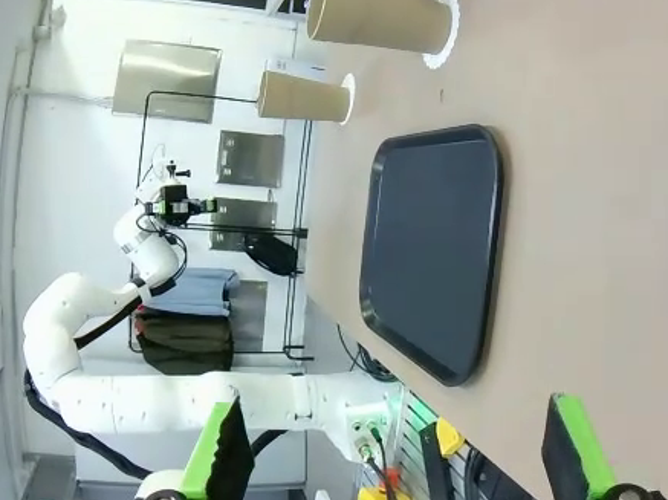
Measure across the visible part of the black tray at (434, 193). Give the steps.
Real size ≈ 26.2 cm
Opposite edges: (418, 363), (441, 130)
Apparent size = √((441 - 418)² + (363 - 130)²) = 234 px
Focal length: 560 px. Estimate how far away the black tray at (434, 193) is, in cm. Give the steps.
Distance from the camera = focal length × real size / apparent size = 560 × 26.2 / 234 = 62.7 cm
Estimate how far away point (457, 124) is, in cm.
58.9
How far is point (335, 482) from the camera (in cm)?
379.5
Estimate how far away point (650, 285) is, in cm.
33.2
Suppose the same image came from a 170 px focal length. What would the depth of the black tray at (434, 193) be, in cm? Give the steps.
Distance from the camera = focal length × real size / apparent size = 170 × 26.2 / 234 = 19.0 cm
